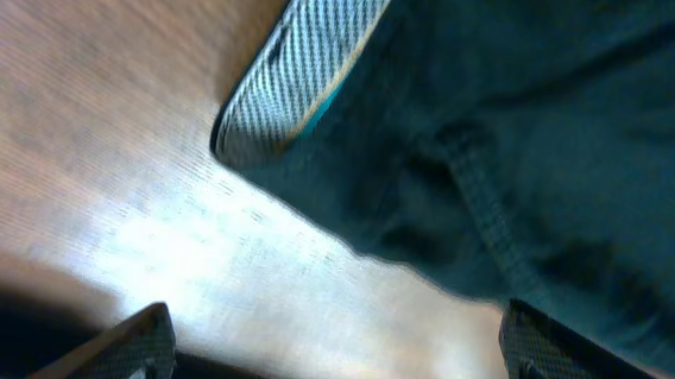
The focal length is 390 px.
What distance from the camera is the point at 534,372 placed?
0.267 ft

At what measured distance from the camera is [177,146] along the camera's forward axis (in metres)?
0.110

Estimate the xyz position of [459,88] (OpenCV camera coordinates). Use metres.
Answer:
(0.034, -0.028, 0.106)

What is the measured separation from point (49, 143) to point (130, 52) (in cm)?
4.0

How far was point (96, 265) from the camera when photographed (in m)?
0.148

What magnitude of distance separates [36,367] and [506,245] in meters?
0.199

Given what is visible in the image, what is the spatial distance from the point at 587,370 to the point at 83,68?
4.77 inches

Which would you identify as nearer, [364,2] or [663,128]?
[364,2]

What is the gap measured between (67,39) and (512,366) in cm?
12.7

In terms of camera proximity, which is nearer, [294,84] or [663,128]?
[294,84]

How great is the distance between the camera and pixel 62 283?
15.5 centimetres

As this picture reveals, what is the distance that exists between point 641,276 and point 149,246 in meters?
0.222

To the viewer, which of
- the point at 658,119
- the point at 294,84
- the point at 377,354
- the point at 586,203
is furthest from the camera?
the point at 377,354

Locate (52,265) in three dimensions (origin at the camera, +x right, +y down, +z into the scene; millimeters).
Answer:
(-108, 29, 146)

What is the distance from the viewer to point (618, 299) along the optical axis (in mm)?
194

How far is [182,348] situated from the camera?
8.23 inches

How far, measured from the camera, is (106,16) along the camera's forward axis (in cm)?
8.3

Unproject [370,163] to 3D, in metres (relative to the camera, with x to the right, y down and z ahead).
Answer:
(0.010, -0.008, 0.119)

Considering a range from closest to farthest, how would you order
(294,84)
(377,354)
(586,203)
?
1. (294,84)
2. (586,203)
3. (377,354)

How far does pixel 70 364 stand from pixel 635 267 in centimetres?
21.9

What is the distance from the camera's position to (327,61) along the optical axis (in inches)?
3.77

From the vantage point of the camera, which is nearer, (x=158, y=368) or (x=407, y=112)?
(x=158, y=368)

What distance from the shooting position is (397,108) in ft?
0.356
